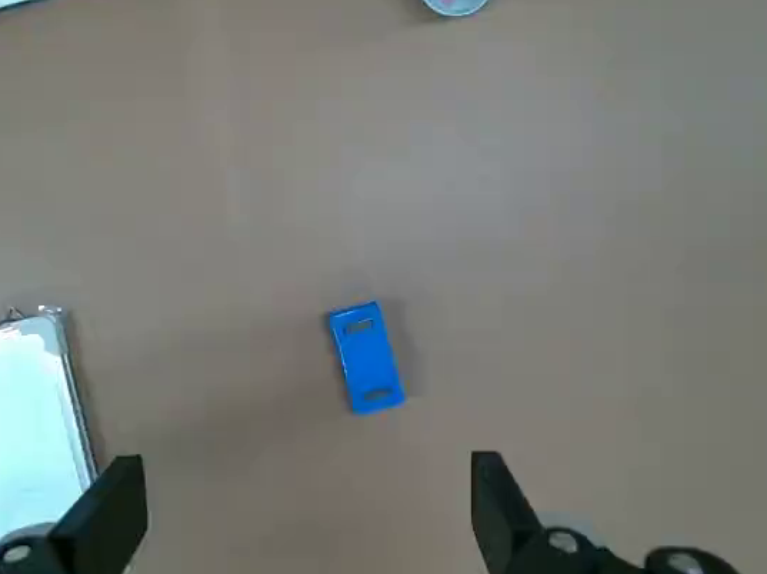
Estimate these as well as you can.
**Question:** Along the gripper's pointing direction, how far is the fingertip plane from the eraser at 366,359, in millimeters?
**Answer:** 394

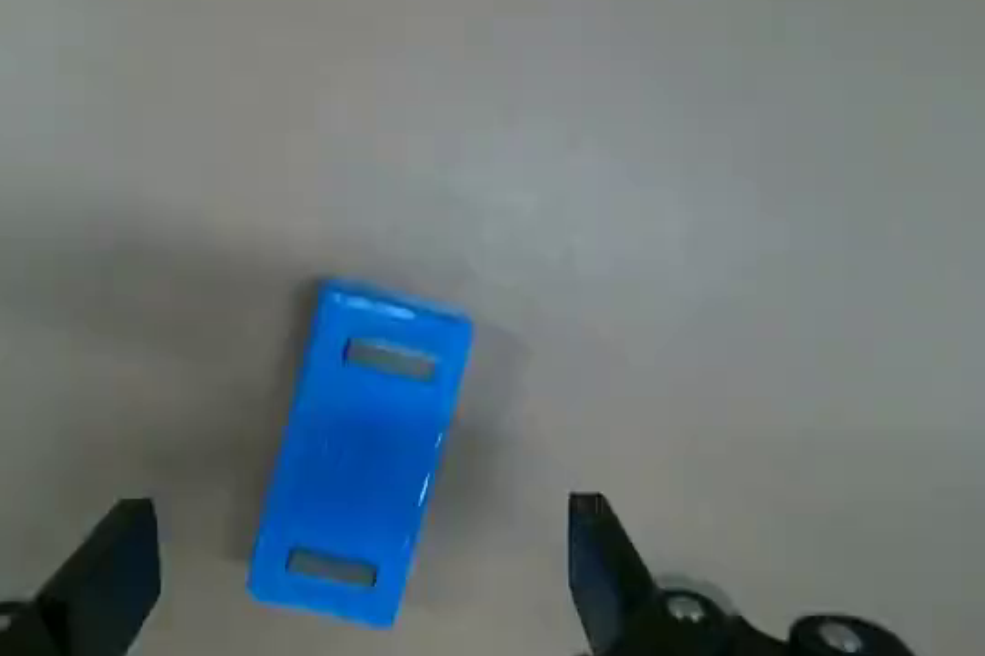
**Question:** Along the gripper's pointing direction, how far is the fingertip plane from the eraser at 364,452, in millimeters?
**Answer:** 72

